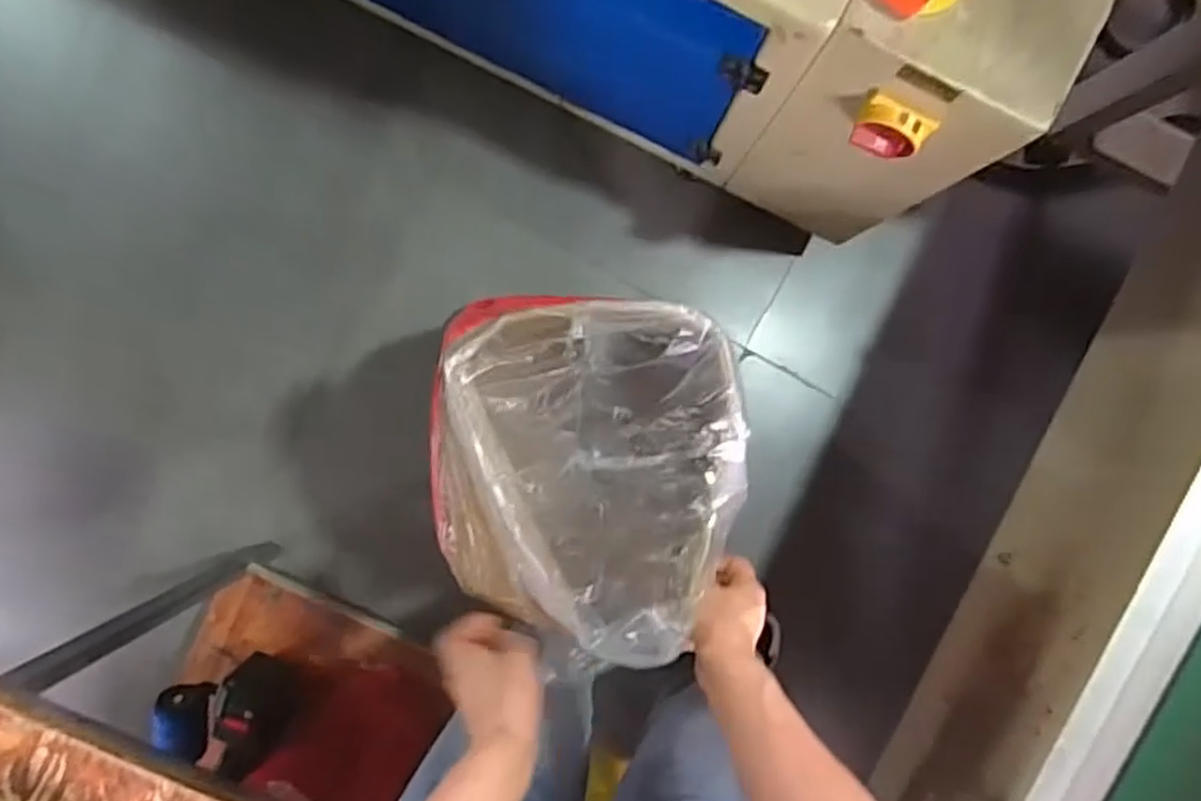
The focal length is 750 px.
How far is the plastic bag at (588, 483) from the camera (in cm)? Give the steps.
Opposite edges: (604, 298), (602, 666)
Real span ≈ 26.6 cm
Span in the image = √((604 − 602)² + (666 − 298)²) = 368 px
Distance = focal length × real span ÷ span in the image = 750 × 26.6 ÷ 368 = 54.2 cm
